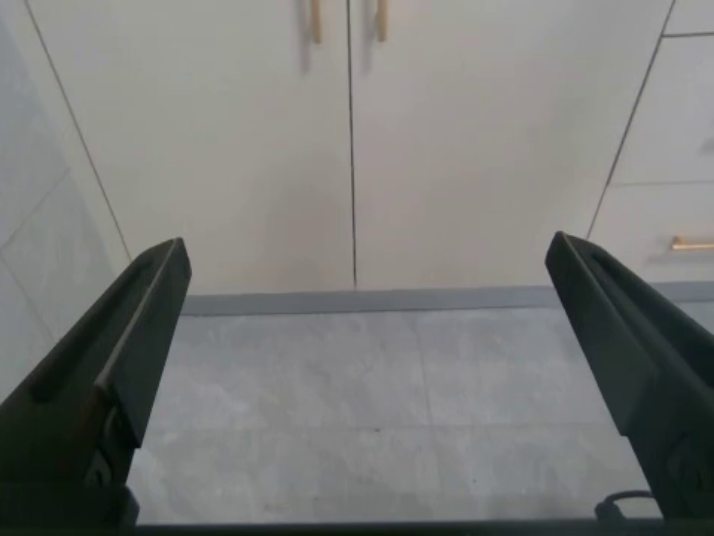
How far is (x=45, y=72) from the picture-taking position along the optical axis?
2.088ft

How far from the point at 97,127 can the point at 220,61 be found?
21.4 centimetres

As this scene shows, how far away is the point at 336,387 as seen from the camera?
35.64 inches

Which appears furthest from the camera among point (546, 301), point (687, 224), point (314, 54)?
point (546, 301)

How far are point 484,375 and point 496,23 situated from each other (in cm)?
60.0

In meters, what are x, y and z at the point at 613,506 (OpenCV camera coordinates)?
(0.382, 0.356, 0.731)

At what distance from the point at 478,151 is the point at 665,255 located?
445mm

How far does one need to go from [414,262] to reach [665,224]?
441 mm

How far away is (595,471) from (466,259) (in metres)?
0.40

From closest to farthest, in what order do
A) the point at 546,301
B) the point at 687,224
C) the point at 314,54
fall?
the point at 314,54, the point at 687,224, the point at 546,301

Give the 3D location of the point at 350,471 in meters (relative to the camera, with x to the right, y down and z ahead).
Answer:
(-0.012, 0.327, 0.776)

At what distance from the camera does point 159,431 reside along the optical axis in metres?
0.82

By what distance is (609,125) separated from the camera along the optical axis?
73.7cm

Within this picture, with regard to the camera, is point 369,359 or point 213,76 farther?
point 369,359

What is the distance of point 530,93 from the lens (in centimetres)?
69.8

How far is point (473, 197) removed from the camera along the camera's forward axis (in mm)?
813

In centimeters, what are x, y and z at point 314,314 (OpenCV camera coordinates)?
(-9.4, 10.2, 105.2)

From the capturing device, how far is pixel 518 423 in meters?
0.85

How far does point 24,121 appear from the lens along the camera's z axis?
0.63 metres

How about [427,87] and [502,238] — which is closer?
[427,87]

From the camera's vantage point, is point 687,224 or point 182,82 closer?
point 182,82

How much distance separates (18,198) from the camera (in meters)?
0.61

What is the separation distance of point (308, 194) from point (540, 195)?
382 mm
